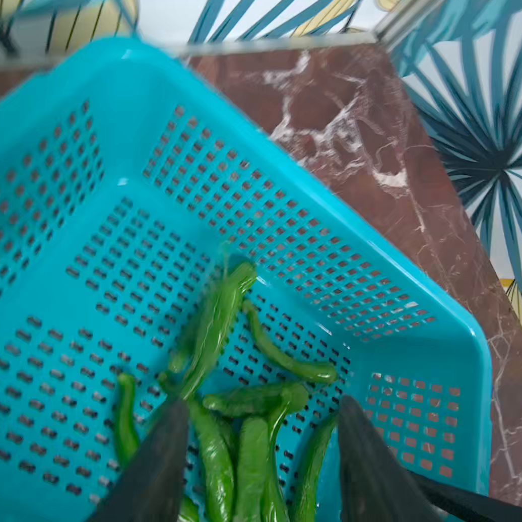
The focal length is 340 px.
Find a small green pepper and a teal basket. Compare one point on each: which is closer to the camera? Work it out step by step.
Small green pepper: pixel (260, 399), depth ≈ 26.1 cm
Teal basket: pixel (18, 277), depth ≈ 21.8 cm
Comparison: 21.8 < 26.1
Closer to the camera: teal basket
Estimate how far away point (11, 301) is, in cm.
22.1
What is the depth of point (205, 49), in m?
0.377
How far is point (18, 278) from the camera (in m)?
0.218
